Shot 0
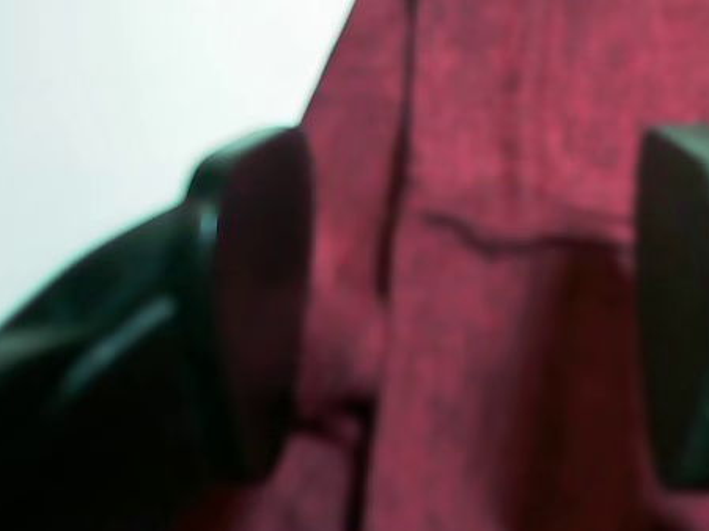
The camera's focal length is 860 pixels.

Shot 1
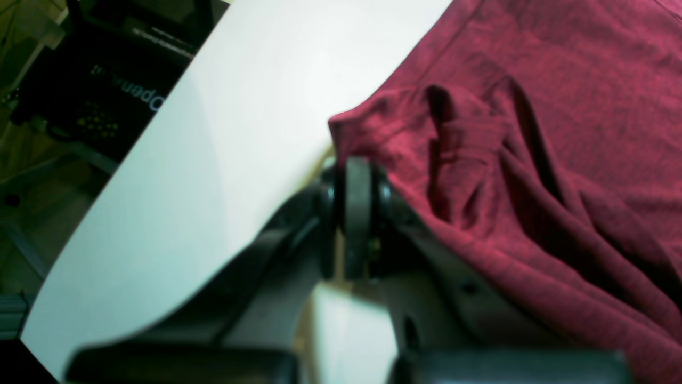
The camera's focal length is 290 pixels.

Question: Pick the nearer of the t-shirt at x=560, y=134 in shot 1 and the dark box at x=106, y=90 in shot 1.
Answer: t-shirt

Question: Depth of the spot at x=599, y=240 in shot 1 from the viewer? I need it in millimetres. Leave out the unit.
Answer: 140

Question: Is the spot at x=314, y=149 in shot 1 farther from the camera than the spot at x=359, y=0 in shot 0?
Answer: yes

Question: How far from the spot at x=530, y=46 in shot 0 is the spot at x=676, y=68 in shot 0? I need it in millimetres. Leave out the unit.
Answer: 25

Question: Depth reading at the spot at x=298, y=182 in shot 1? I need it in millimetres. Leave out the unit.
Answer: 175

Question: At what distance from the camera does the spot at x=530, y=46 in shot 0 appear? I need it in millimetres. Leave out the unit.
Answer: 140

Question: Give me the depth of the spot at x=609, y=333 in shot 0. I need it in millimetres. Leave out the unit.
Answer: 129

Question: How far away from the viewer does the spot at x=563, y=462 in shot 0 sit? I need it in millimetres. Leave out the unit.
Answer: 127

